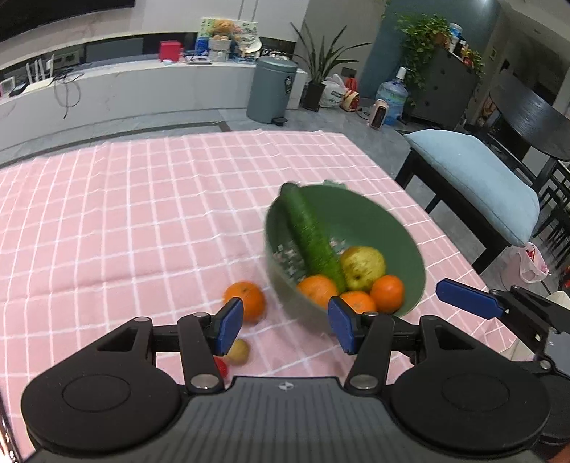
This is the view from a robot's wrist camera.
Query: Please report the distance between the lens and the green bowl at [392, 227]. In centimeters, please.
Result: approx. 34.2 cm
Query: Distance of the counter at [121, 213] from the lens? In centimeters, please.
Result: approx. 33.5 cm
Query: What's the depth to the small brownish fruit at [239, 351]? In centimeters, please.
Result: approx. 23.4 cm
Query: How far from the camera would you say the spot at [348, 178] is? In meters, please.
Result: approx. 0.539 m
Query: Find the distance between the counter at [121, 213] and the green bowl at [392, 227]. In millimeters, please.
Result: approx. 377 mm
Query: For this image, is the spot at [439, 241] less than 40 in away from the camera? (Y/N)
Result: Y
